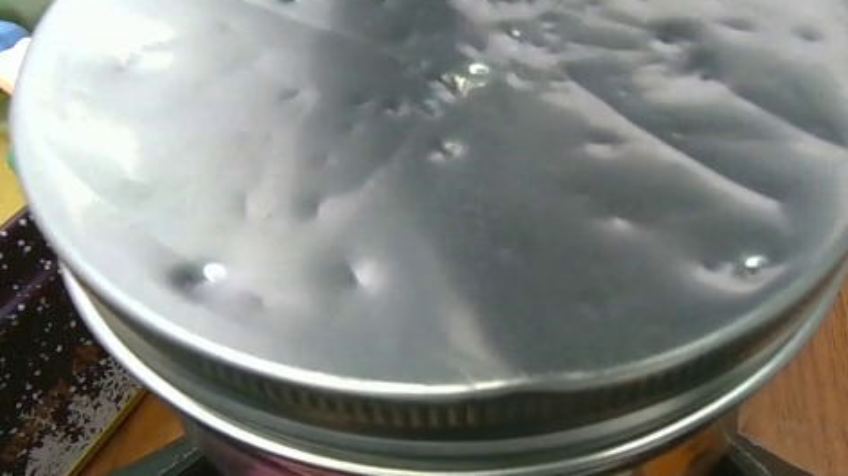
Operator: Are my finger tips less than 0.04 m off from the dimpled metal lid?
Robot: No
